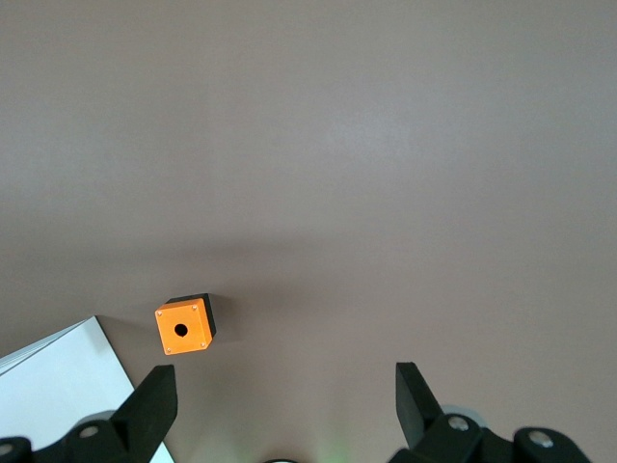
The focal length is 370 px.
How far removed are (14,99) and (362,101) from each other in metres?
0.576

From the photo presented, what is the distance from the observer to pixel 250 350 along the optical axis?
0.677m

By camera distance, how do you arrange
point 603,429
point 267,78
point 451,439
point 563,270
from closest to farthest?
point 451,439 < point 267,78 < point 563,270 < point 603,429

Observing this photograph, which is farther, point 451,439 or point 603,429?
point 603,429

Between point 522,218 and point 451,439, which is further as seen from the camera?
point 522,218

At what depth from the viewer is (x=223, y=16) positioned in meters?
0.591

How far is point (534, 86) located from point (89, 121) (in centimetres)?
73.5

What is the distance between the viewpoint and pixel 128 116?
0.617 meters

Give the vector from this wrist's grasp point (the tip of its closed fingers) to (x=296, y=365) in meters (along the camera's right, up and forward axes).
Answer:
(-0.016, -0.181, 0.516)

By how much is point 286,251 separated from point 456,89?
38.6 centimetres

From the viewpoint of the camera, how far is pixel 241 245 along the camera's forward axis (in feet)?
2.123

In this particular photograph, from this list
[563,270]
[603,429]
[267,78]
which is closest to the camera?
[267,78]

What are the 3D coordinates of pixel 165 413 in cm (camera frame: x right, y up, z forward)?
(-5.5, -6.8, 14.0)

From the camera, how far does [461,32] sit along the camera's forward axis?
588 mm

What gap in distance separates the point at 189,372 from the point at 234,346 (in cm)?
10.1

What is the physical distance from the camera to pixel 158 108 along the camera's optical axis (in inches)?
24.18

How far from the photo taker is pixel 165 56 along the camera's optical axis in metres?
0.601

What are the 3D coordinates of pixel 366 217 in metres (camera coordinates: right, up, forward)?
(0.095, 0.026, 0.636)

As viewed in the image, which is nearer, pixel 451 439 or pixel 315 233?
pixel 451 439

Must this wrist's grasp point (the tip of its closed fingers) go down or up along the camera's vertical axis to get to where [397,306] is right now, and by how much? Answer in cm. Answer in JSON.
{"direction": "down", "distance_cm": 7.0}

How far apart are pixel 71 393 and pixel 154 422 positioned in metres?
0.537

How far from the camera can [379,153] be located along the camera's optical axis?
0.619 metres

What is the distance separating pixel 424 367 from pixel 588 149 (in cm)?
46.2

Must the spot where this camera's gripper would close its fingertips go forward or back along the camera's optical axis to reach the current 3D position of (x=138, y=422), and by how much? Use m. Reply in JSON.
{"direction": "back", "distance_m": 0.046}

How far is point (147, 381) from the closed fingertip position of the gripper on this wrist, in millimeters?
57

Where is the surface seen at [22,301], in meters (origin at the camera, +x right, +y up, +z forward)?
(-0.520, -0.123, 0.667)

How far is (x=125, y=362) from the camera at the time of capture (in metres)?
0.682
